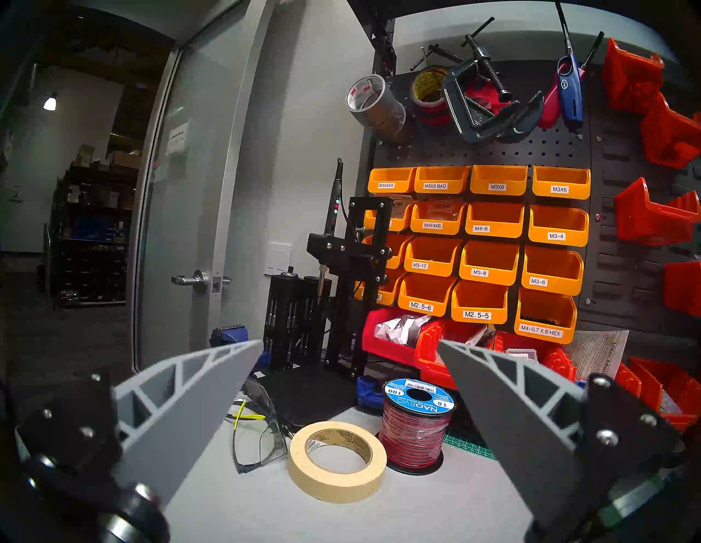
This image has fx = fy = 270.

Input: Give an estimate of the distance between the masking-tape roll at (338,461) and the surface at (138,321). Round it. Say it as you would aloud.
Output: One hundred seventy centimetres
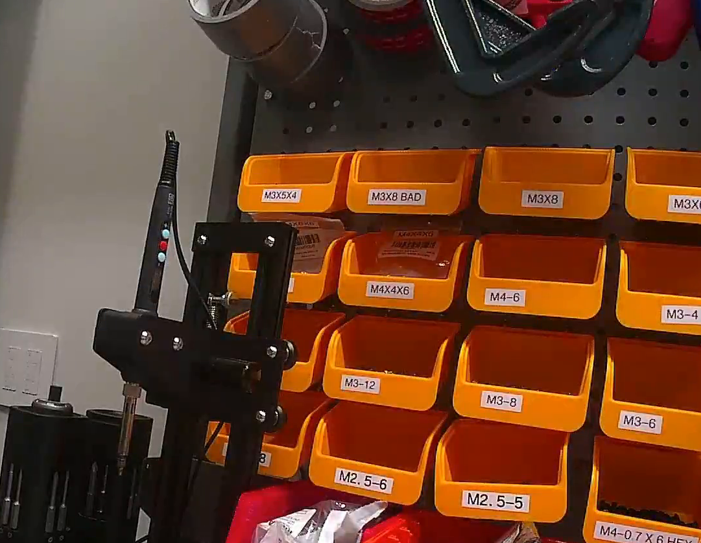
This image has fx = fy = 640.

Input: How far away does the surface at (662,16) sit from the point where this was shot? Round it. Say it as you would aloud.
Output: Forty-six centimetres
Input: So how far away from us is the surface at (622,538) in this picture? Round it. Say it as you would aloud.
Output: Forty-three centimetres
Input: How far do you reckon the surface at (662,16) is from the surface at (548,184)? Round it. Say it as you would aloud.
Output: Fourteen centimetres
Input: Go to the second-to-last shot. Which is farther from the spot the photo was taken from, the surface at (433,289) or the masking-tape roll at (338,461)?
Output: The surface at (433,289)
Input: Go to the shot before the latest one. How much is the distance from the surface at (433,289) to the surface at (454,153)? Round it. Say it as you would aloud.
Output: Twenty-nine centimetres
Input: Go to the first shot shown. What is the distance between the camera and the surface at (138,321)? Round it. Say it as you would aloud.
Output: One hundred forty-four centimetres
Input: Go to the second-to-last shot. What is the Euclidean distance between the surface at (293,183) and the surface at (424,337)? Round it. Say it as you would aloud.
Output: Seventy-three centimetres
